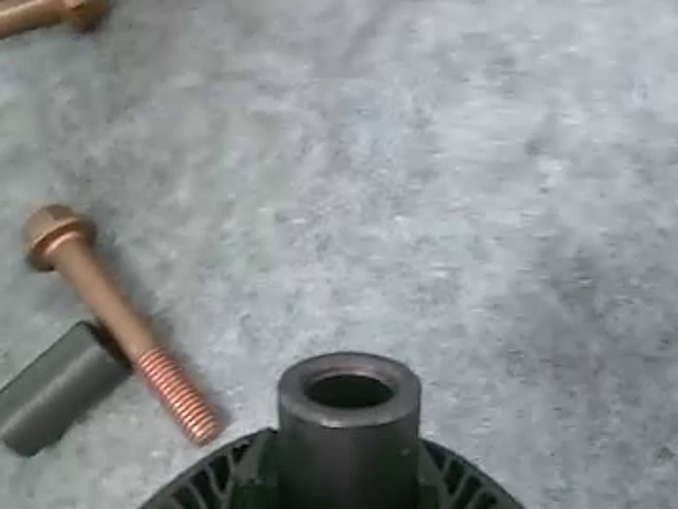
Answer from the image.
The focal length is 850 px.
Operator: What depth would a depth sensor at the camera report for the surface at x=462, y=207?
[a] 22 centimetres
[b] 10 centimetres
Robot: [a]
Operator: What depth would a depth sensor at the camera report for the surface at x=521, y=323?
[a] 21 centimetres
[b] 15 centimetres
Robot: [a]
Operator: What depth would a depth sensor at the camera report for the surface at x=595, y=194?
[a] 22 centimetres
[b] 11 centimetres
Robot: [a]
Operator: What depth would a depth sensor at the camera report for the surface at x=593, y=466?
[a] 41 centimetres
[b] 20 centimetres
Robot: [b]
